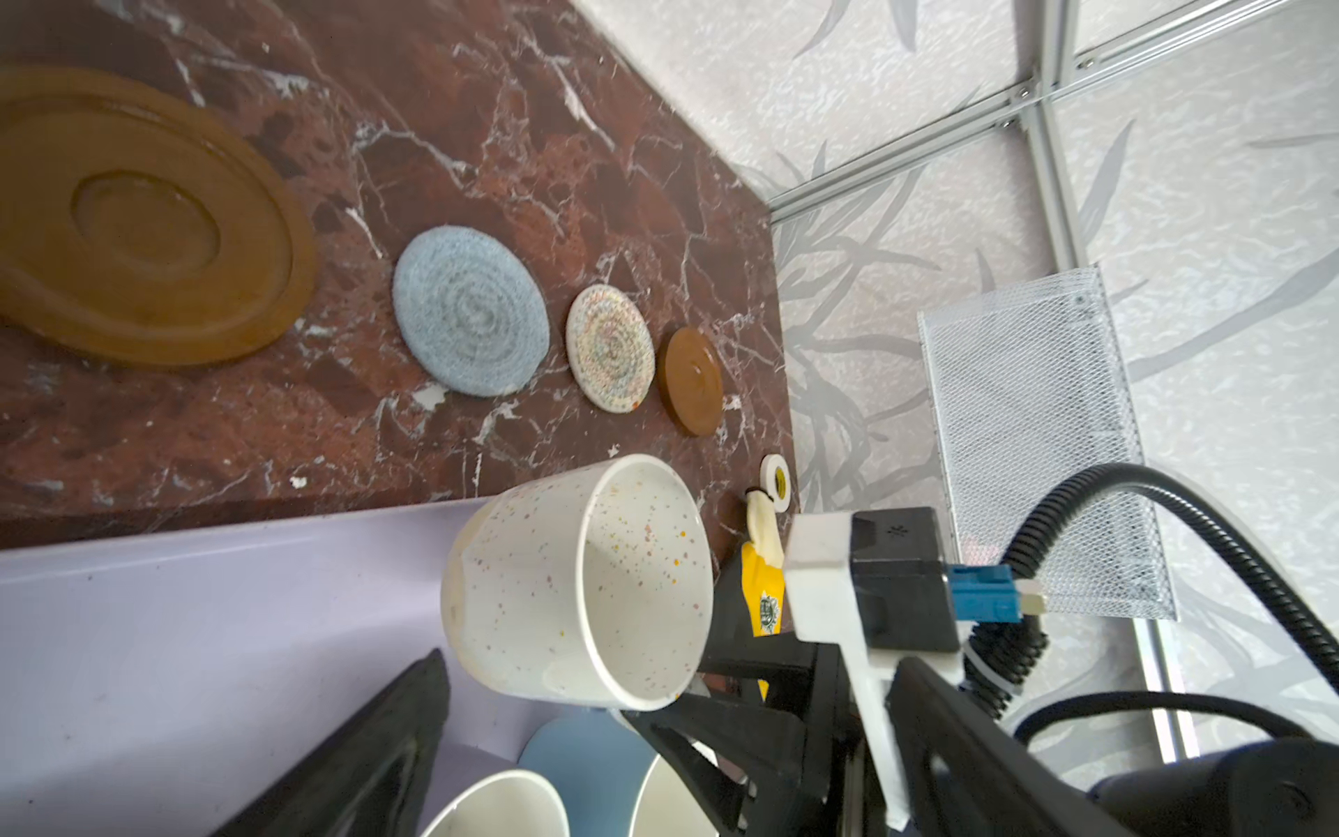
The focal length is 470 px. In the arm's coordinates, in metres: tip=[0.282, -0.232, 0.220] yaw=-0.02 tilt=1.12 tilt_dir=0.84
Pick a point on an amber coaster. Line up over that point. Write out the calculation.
Amber coaster: pixel (145, 225)
Going straight down, the gripper lands at: (292, 622)
Gap right in the image ~ -0.077 m
Gap up in the image ~ 0.146 m
Image right, in the arm's axes = (cos(yaw), sin(yaw)) = (cos(-0.02), sin(-0.02)) = (1.000, -0.020)
Image up, in the arm's axes = (-sin(yaw), cos(yaw)) = (0.020, 1.000)
Move = gap right * image right + gap up * image up = -0.077 * (1.000, -0.020) + 0.146 * (0.020, 1.000) = (-0.074, 0.148) m
Goal = tip + move = (0.282, -0.232) + (-0.074, 0.148) = (0.208, -0.084) m
Length of the move = sqrt((-0.074)**2 + 0.148**2) = 0.165 m
Lined up already (within 0.02 m)? 0.165 >= 0.02, so no
